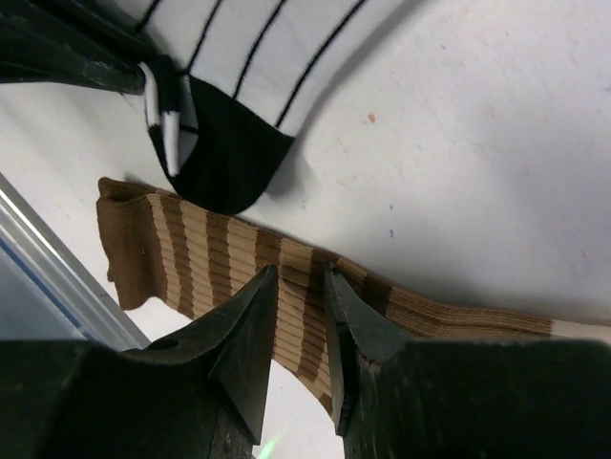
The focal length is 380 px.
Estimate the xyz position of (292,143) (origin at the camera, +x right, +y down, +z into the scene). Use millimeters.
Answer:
(-7, -28, 128)

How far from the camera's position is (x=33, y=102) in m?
0.187

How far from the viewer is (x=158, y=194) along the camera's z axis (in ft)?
0.554

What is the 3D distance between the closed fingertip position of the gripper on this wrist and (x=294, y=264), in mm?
5

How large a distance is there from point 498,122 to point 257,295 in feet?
0.264

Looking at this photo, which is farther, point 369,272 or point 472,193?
point 369,272

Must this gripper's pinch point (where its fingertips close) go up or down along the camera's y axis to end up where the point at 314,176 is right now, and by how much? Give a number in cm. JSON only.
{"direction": "up", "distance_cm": 3.6}

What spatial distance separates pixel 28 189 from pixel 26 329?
0.809 feet

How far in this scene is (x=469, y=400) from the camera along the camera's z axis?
0.101 ft

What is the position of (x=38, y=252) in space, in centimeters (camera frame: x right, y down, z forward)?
(-20.6, 1.9, 27.8)

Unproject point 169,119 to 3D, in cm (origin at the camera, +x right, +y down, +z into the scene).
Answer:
(-4.9, -3.7, 12.6)

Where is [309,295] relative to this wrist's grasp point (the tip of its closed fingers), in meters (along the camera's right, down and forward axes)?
(0.004, 0.009, 0.005)

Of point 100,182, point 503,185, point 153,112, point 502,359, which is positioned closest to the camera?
point 502,359

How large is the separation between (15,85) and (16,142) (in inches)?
1.68

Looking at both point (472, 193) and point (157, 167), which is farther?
point (157, 167)

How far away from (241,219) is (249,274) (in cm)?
2.5

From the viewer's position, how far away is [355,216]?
0.131 meters

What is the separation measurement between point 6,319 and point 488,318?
1.673 feet

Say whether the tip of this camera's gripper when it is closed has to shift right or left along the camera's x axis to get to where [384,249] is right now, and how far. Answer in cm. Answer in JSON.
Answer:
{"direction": "right", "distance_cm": 3.0}

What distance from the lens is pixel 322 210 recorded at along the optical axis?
0.137 metres

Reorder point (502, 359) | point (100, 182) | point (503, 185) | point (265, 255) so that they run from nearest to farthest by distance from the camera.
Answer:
point (502, 359) < point (503, 185) < point (265, 255) < point (100, 182)

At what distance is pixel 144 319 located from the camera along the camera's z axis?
0.256m

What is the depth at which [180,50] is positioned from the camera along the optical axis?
0.129 meters

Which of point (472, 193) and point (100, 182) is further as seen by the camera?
point (100, 182)

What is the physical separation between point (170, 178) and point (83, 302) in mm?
214

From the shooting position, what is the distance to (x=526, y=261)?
0.111 metres

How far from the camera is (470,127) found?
9.9 cm
